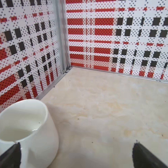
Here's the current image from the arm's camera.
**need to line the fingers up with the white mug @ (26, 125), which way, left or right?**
left

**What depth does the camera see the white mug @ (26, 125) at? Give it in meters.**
0.23

